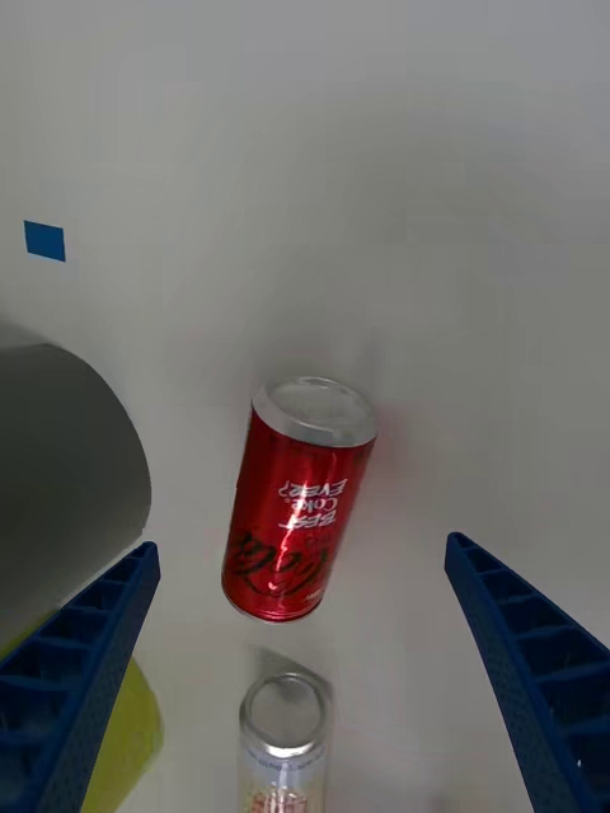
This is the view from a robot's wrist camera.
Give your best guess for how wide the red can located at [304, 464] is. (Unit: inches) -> 1.9 in
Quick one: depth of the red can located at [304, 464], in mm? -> 186 mm
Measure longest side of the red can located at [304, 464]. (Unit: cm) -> 11.2 cm
